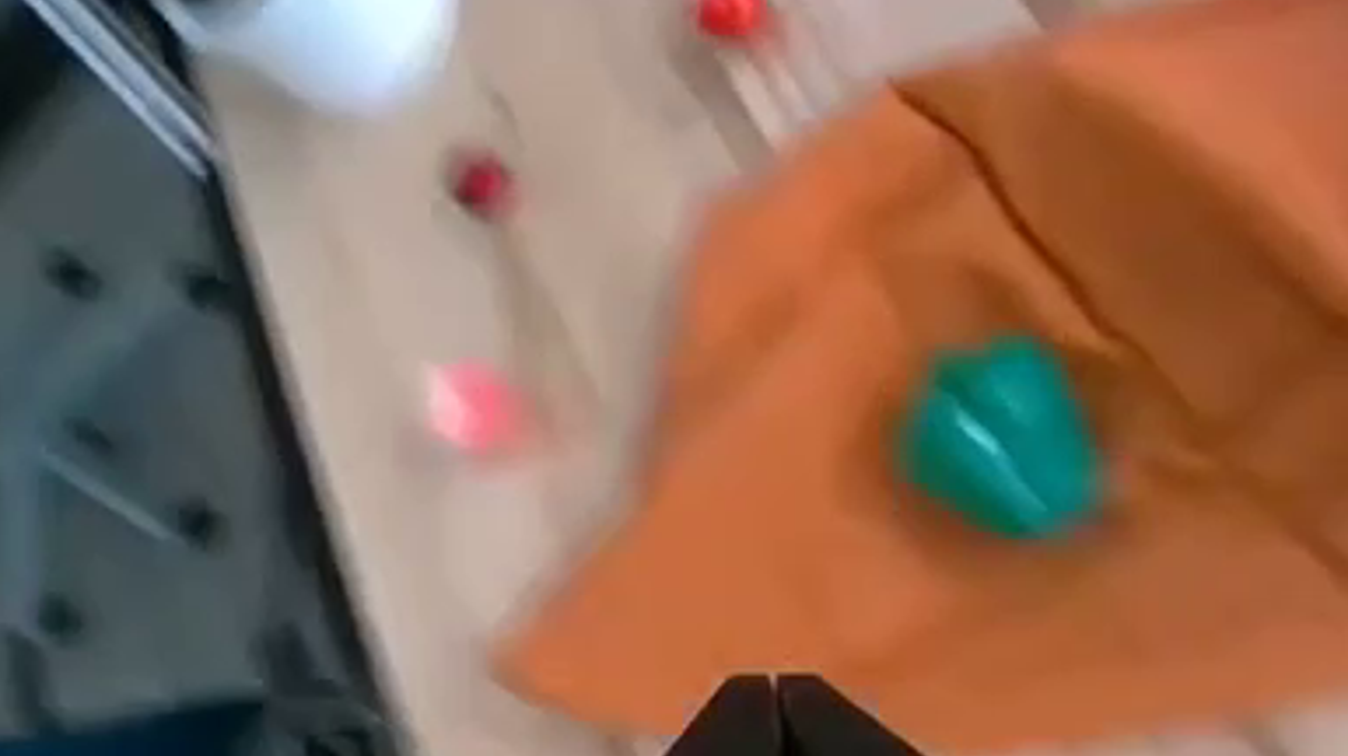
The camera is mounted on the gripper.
Query: Looking at the green pepper-like toy at x=999, y=456, how wide is it? Round it. Say it as you would aloud.
Result: Five centimetres.
Query: Distance of the green pepper-like toy at x=999, y=456 from the lens? Round it. Say it as you would aloud.
Result: Twenty-nine centimetres.
